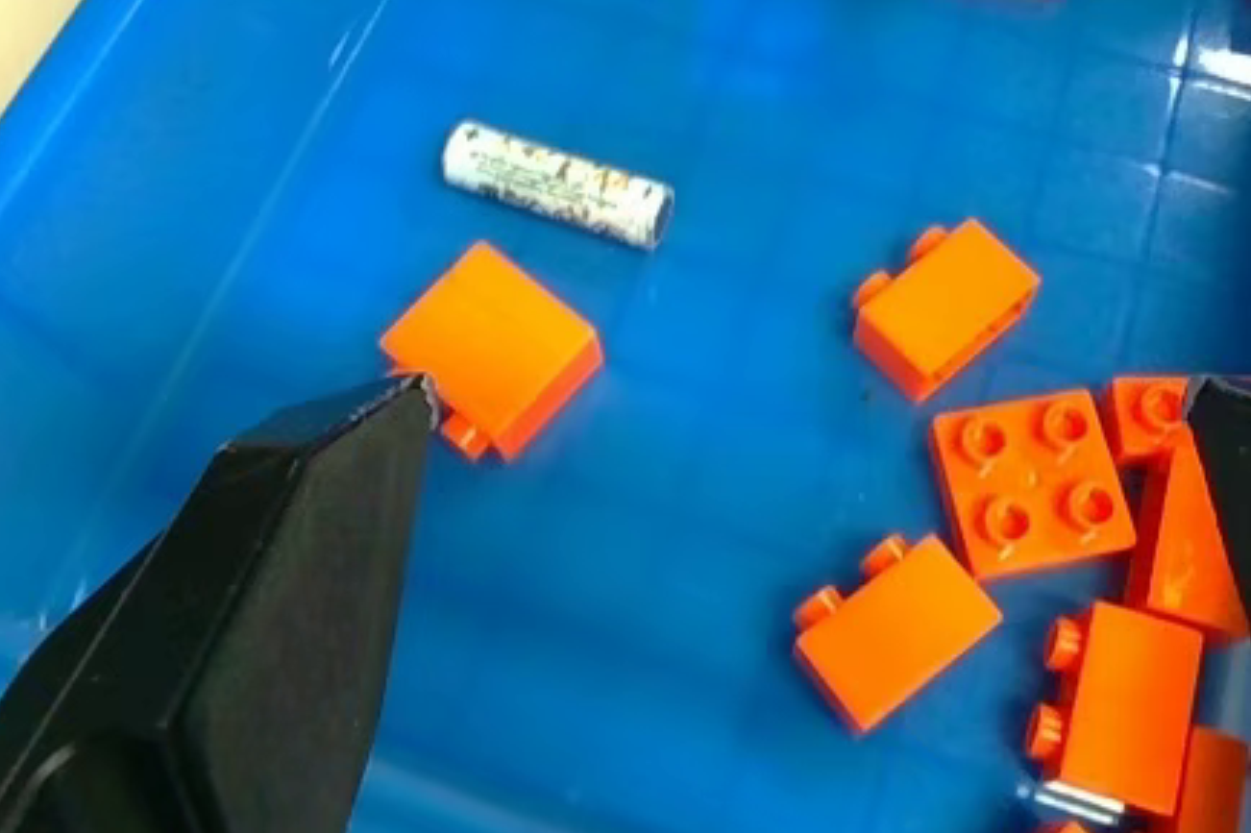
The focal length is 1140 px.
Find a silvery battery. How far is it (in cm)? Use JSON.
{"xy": [569, 188], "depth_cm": 21.1}
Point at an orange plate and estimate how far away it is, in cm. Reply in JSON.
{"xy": [505, 353], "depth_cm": 19.8}
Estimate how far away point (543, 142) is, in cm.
22.8
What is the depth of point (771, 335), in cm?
21.3
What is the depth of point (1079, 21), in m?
0.240
